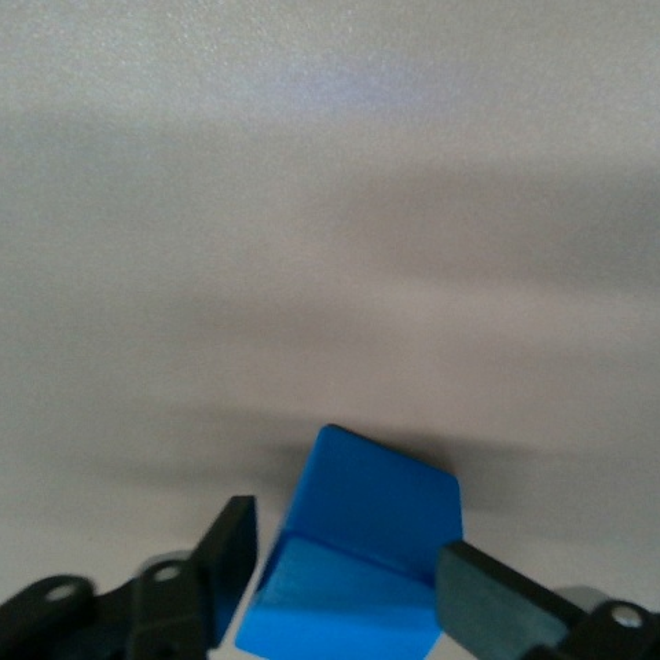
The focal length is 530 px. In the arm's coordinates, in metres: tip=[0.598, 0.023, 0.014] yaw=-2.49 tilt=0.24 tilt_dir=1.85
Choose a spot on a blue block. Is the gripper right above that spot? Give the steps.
Blue block: at (345, 587)
Where the gripper would land: (358, 525)
Error right in the picture ≈ 0.003 m
Error up in the picture ≈ 0.012 m, after correcting for the viewing angle (in raw pixels, the point is below the landing spot)
Picture right, in the arm's axes = (cos(yaw), sin(yaw)) = (cos(-2.49), sin(-2.49)) = (-0.795, -0.606)
Picture up, in the arm's axes = (-sin(yaw), cos(yaw)) = (0.606, -0.795)
Move = error right * picture right + error up * picture up = 0.003 * (-0.795, -0.606) + 0.012 * (0.606, -0.795) = (0.005, -0.011) m
Goal = tip + move = (0.598, 0.023) + (0.005, -0.011) = (0.603, 0.012) m
Distance to move = sqrt(0.005^2 + (-0.011)^2) = 0.012 m
Lined up (within 0.02 m)? 0.012 < 0.02, so yes
